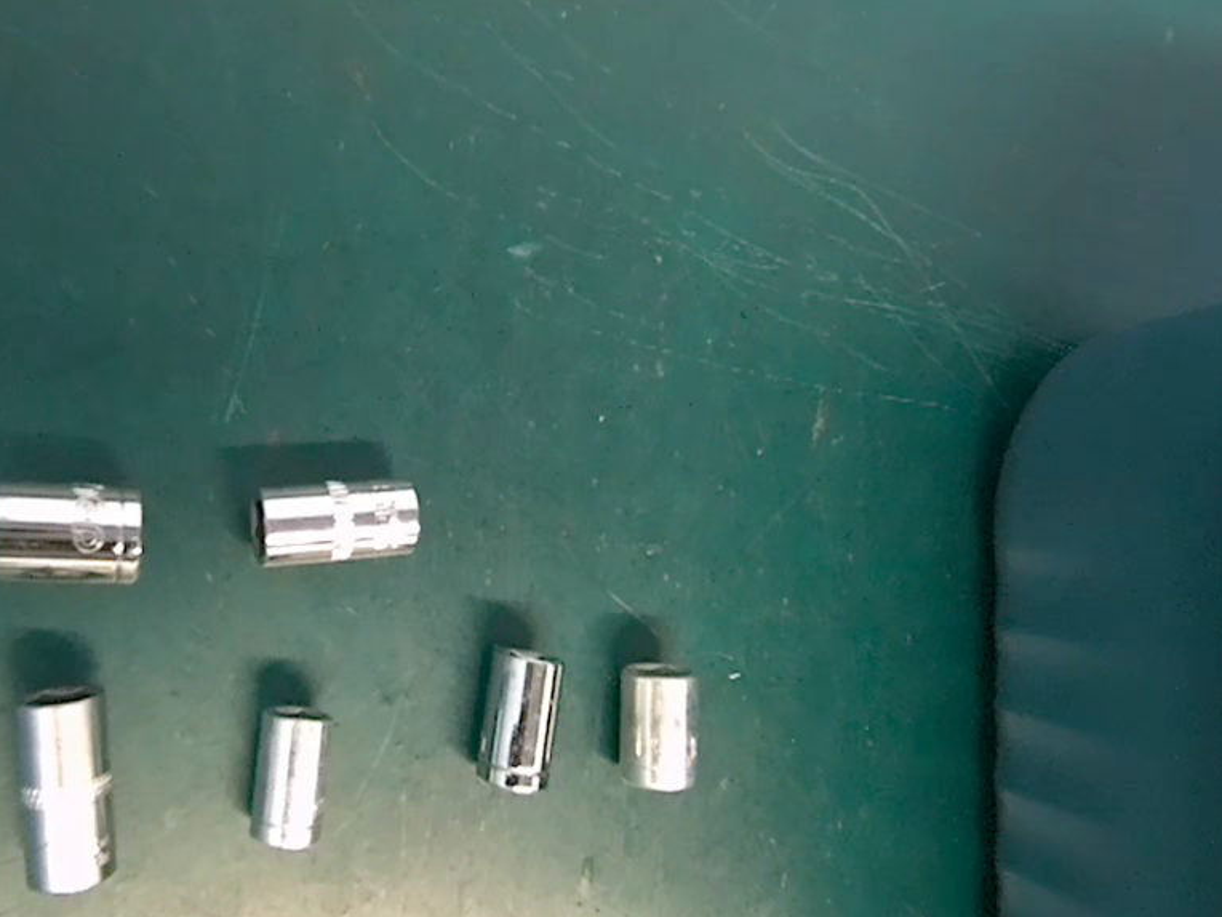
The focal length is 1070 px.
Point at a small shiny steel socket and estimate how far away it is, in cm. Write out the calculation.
Pixel: (61, 740)
Edge pixels: (58, 689), (71, 893)
Size in pixels = √((71 − 58)² + (893 − 689)²) = 204 px
Real size ≈ 2.7 cm
Distance = focal length × real size ÷ size in pixels = 1070 × 2.7 ÷ 204 = 14.2 cm
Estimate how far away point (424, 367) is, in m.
0.180
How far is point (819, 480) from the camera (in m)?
0.209
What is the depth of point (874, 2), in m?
0.213
